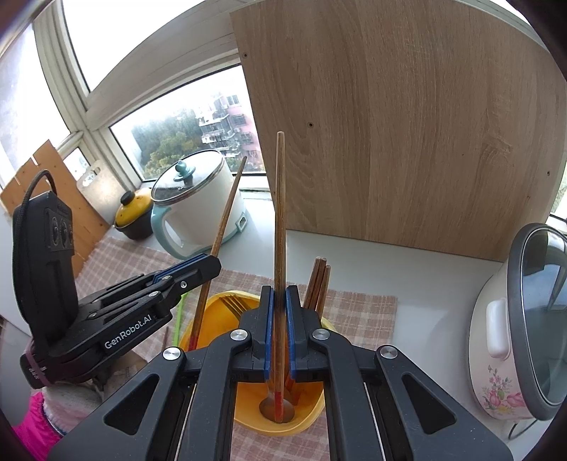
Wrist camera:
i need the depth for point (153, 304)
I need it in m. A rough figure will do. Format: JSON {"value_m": 0.10}
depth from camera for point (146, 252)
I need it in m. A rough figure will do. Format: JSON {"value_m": 0.50}
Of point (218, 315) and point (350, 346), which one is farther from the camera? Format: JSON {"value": "point (218, 315)"}
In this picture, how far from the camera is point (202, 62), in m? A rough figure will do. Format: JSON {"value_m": 0.28}
